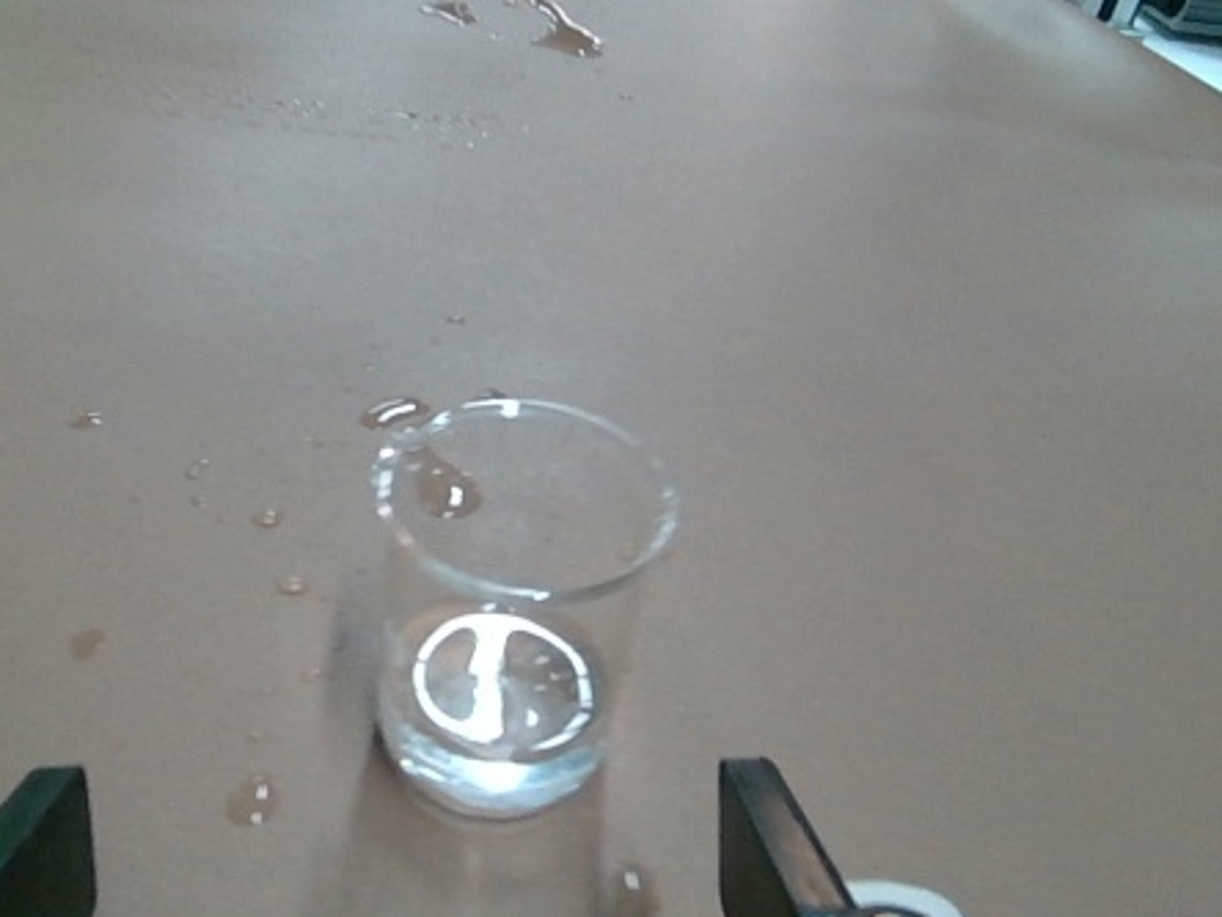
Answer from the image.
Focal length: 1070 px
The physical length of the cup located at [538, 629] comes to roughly 9 centimeters.
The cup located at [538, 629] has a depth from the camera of 21 centimeters.
